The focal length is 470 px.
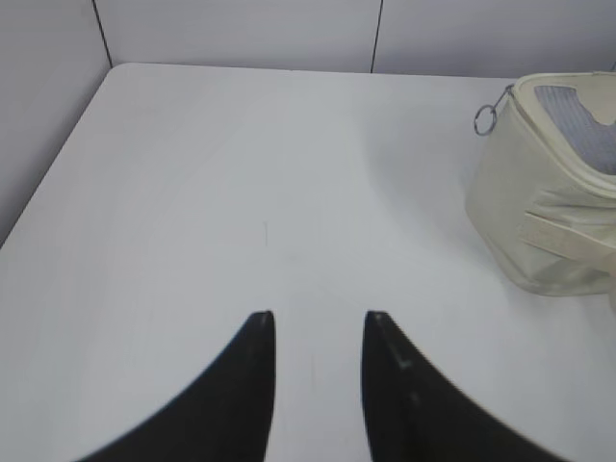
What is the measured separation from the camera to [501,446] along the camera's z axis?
0.215 ft

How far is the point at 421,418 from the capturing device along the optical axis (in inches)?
2.88

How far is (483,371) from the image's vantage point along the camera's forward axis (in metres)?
0.37

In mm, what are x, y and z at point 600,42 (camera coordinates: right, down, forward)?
(426, -252, 696)

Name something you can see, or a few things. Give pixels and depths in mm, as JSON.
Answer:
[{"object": "bag", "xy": [549, 202], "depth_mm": 364}]

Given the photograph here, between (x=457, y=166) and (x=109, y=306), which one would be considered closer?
(x=109, y=306)

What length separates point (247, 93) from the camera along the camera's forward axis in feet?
2.10

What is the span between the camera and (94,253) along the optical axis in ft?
1.45

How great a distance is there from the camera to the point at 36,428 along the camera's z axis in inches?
13.06

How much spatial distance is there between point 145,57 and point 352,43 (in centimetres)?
30.4

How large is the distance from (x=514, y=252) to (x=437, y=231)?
8.1 centimetres

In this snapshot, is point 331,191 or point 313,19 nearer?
point 331,191

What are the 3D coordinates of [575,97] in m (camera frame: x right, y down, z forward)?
(0.227, -0.100, 0.406)

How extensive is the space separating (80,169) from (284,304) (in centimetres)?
28.4

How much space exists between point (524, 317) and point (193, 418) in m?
0.40

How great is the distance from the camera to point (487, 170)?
0.43 meters

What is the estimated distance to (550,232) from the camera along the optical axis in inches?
14.89
